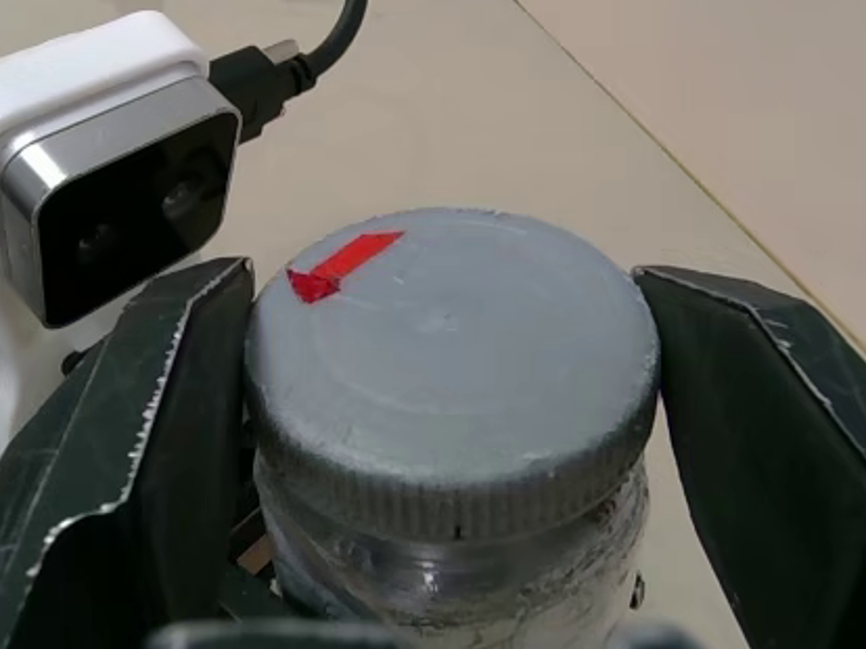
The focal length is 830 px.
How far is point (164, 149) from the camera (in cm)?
13.7
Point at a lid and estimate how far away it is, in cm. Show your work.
Pixel: (450, 363)
Edges: (249, 375), (655, 375)
Size in the image = 655 - 249 = 406 px
True size ~ 4.2 cm
Depth = focal length * true size / size in the image = 830 * 4.2 / 406 = 8.6 cm
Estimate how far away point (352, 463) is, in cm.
7.6
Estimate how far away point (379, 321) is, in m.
0.090
